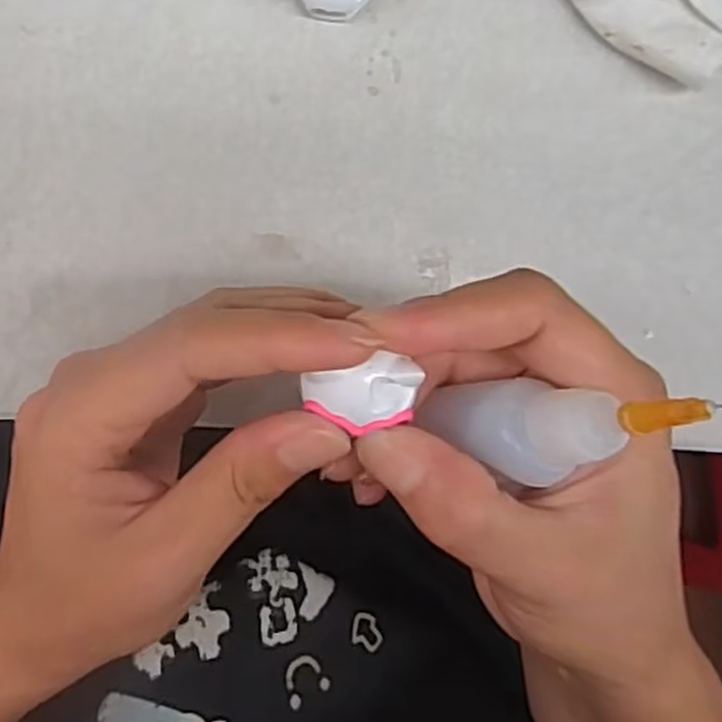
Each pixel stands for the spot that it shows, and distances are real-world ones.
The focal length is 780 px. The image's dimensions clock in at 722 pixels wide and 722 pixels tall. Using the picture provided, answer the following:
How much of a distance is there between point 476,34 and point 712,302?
0.121 meters

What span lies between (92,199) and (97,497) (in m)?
0.109

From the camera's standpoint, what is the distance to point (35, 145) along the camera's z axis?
0.761 ft

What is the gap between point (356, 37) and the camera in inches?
9.85

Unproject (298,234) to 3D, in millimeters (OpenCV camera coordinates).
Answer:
(-21, -42, 257)

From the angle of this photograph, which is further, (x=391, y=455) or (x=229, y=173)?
(x=229, y=173)

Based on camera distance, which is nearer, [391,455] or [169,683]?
[391,455]

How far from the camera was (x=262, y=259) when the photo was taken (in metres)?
0.254

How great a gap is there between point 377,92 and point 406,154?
0.89 inches

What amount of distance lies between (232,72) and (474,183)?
3.50 inches

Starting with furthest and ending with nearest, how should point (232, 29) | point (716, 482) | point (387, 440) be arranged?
1. point (716, 482)
2. point (232, 29)
3. point (387, 440)

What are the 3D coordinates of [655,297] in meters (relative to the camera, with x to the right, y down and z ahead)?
(0.099, -0.024, 0.283)

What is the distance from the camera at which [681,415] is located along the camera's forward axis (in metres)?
0.156

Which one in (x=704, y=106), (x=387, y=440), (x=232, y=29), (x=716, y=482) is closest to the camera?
(x=387, y=440)

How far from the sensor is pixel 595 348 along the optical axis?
18.3 cm

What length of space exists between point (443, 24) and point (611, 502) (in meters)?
0.160

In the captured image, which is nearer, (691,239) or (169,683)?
(169,683)

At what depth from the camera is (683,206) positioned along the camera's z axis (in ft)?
0.926

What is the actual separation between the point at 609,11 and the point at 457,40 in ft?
0.162

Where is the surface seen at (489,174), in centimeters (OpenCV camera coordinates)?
(4.3, -6.4, 26.7)

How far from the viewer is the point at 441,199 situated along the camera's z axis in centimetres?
26.4

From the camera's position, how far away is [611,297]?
281mm

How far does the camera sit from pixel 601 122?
0.275m
